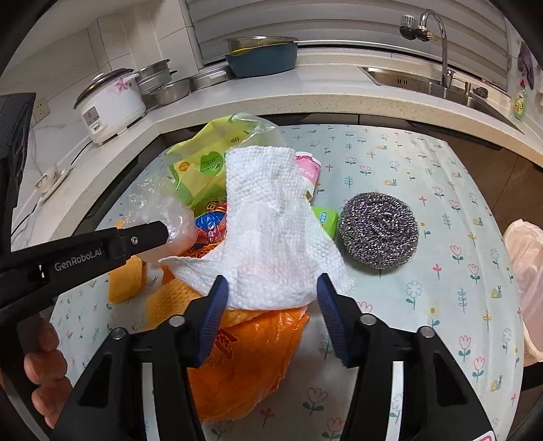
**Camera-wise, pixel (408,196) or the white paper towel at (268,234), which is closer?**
white paper towel at (268,234)

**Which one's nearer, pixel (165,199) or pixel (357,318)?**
pixel (357,318)

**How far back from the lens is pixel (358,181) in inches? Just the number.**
10

